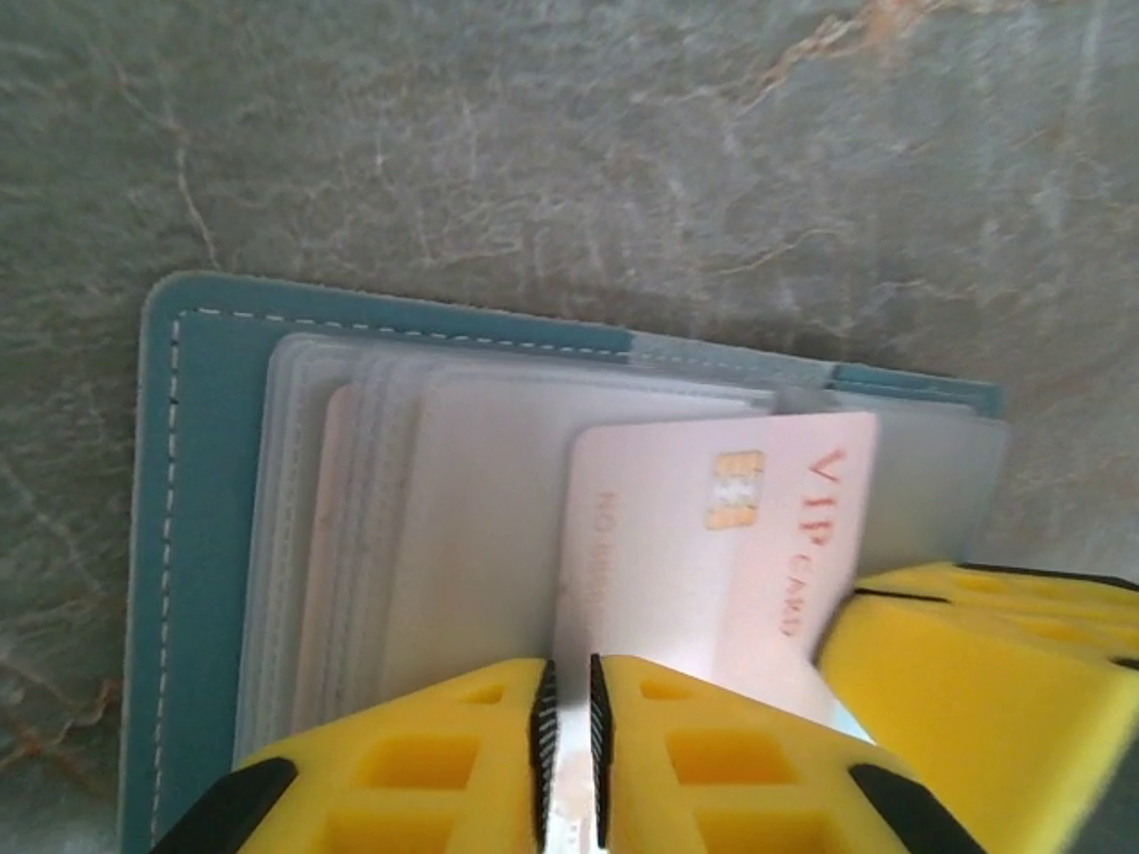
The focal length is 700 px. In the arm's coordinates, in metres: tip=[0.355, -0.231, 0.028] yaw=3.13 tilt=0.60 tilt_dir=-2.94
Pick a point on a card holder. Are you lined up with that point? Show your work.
Card holder: pixel (196, 534)
Where the gripper would land if lowered vertically: (568, 686)
Gap right in the image ≈ -0.039 m
Gap up in the image ≈ 0.031 m
Image right, in the arm's axes = (cos(yaw), sin(yaw)) = (cos(3.13), sin(3.13)) = (-1.000, 0.012)
Image up, in the arm's axes = (-sin(yaw), cos(yaw)) = (-0.012, -1.000)
Move = gap right × image right + gap up × image up = -0.039 × (-1.000, 0.012) + 0.031 × (-0.012, -1.000) = (0.039, -0.031) m
Goal = tip + move = (0.355, -0.231) + (0.039, -0.031) = (0.394, -0.262) m
Length of the move = √(0.039² + (-0.031)²) = 0.050 m
Lined up (within 0.02 m)? 0.050 ≥ 0.02, so no
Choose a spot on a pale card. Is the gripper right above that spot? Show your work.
Pale card: pixel (712, 534)
Where the gripper would land if lowered vertically: (568, 686)
Gap right in the image ≈ 0.023 m
Gap up in the image ≈ 0.017 m
Image right, in the arm's axes = (cos(yaw), sin(yaw)) = (cos(3.13), sin(3.13)) = (-1.000, 0.012)
Image up, in the arm's axes = (-sin(yaw), cos(yaw)) = (-0.012, -1.000)
Move = gap right × image right + gap up × image up = 0.023 × (-1.000, 0.012) + 0.017 × (-0.012, -1.000) = (-0.023, -0.017) m
Goal = tip + move = (0.355, -0.231) + (-0.023, -0.017) = (0.332, -0.248) m
Length of the move = √((-0.023)² + (-0.017)²) = 0.029 m
Lined up (within 0.02 m)? 0.029 ≥ 0.02, so no
